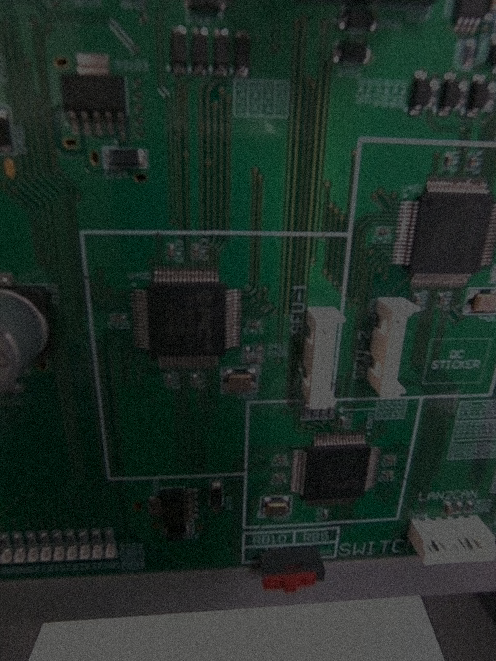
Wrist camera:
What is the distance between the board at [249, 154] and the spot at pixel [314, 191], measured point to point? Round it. 1 centimeter
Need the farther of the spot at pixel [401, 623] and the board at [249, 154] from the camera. the spot at pixel [401, 623]
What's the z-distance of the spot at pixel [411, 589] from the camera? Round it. 7 centimeters
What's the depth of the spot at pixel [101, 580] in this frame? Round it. 7 centimeters
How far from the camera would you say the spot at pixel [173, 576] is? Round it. 7 centimeters
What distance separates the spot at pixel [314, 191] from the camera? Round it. 5 centimeters
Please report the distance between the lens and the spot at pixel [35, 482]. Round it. 6 centimeters
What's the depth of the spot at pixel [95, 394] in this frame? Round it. 5 centimeters
